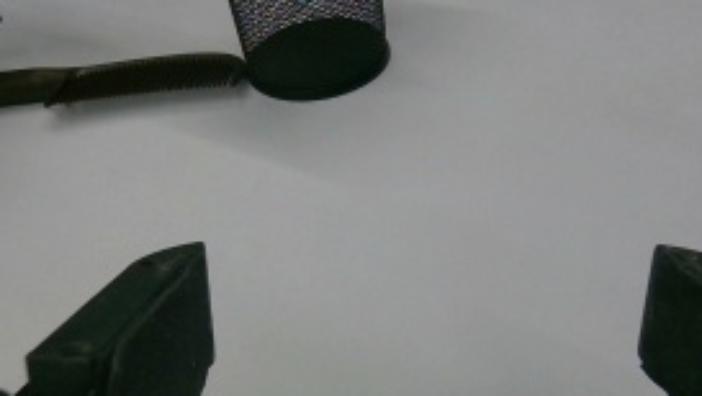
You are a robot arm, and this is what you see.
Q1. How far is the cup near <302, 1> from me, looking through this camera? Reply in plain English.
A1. The cup near <302, 1> is at a depth of 10.6 inches.

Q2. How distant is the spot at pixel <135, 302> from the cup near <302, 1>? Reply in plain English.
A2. The segment joining the cup near <302, 1> and the spot at pixel <135, 302> has a length of 8.8 inches.

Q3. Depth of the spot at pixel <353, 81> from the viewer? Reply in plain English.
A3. Along the camera's viewing axis, the spot at pixel <353, 81> is 12.0 inches out.

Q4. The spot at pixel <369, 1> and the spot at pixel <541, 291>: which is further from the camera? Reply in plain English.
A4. For the spot at pixel <369, 1> versus the spot at pixel <541, 291>, the deeper object is the spot at pixel <369, 1>.

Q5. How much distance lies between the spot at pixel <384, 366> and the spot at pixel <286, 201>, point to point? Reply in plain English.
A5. The distance of the spot at pixel <384, 366> from the spot at pixel <286, 201> is about 3.7 inches.

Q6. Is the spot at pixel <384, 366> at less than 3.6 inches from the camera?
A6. nope

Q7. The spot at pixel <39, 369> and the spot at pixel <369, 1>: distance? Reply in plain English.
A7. The distance from the spot at pixel <39, 369> to the spot at pixel <369, 1> is 10.3 inches.

